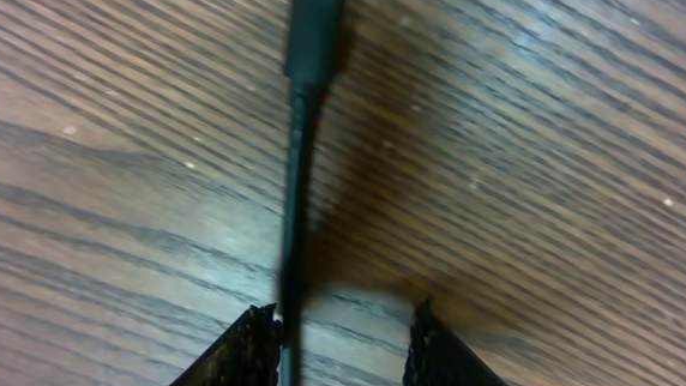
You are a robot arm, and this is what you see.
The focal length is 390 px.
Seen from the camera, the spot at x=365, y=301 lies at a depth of 0.101 m.
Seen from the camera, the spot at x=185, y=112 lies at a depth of 0.094 m.
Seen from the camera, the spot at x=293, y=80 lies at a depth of 0.087 m.
